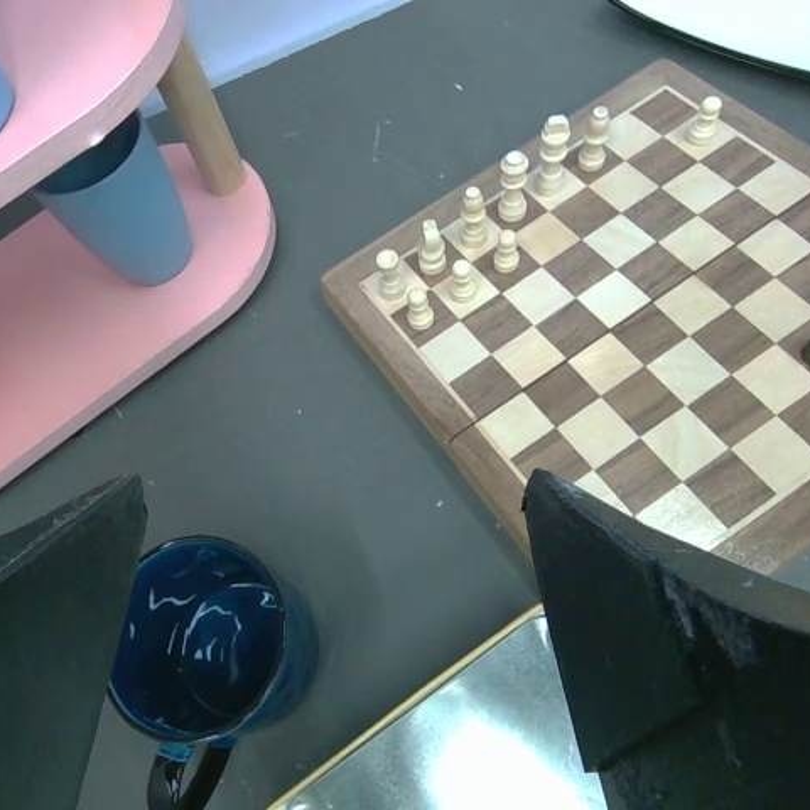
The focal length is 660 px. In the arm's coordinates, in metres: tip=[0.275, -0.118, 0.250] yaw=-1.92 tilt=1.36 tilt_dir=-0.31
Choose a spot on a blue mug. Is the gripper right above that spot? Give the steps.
Blue mug: at (215, 662)
Where the gripper would land: (421, 643)
Error right in the image ~ -0.112 m
Error up in the image ~ -0.009 m
Image right, in the arm's axes = (cos(yaw), sin(yaw)) = (cos(-1.92), sin(-1.92)) = (-0.342, -0.940)
Image up, in the arm's axes = (-sin(yaw), cos(yaw)) = (0.940, -0.342)
Move = error right * image right + error up * image up = -0.112 * (-0.342, -0.940) + (-0.009) * (0.940, -0.342) = (0.030, 0.108) m
New position = tip + move = (0.275, -0.118) + (0.030, 0.108) = (0.305, -0.010) m
Distance to move = sqrt(0.030**2 + 0.108**2) = 0.112 m
Lined up (within 0.02 m)? 0.112 >= 0.02, so no
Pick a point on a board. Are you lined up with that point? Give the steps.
Board: at (631, 367)
Where the gripper would land: (421, 643)
Error right in the image ~ 0.127 m
Error up in the image ~ 0.137 m
Image right, in the arm's axes = (cos(yaw), sin(yaw)) = (cos(-1.92), sin(-1.92)) = (-0.342, -0.940)
Image up, in the arm's axes = (-sin(yaw), cos(yaw)) = (0.940, -0.342)
Move = error right * image right + error up * image up = 0.127 * (-0.342, -0.940) + 0.137 * (0.940, -0.342) = (0.085, -0.166) m
New position = tip + move = (0.275, -0.118) + (0.085, -0.166) = (0.360, -0.284) m
Distance to move = sqrt(0.085**2 + (-0.166)**2) = 0.186 m
Lined up (within 0.02 m)? 0.186 >= 0.02, so no
